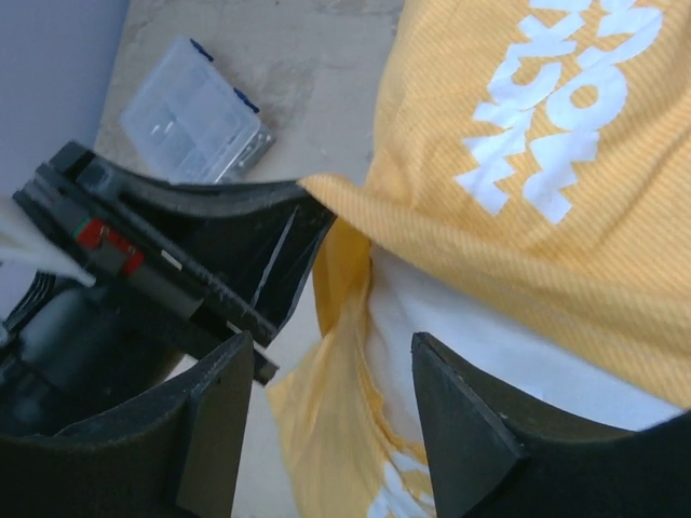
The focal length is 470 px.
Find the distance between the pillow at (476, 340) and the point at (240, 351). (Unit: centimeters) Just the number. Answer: 9.3
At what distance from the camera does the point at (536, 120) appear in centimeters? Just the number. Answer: 17.7
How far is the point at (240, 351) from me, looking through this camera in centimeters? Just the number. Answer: 12.9
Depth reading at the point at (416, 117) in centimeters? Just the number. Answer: 20.2
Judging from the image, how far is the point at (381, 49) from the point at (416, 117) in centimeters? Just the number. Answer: 28.9
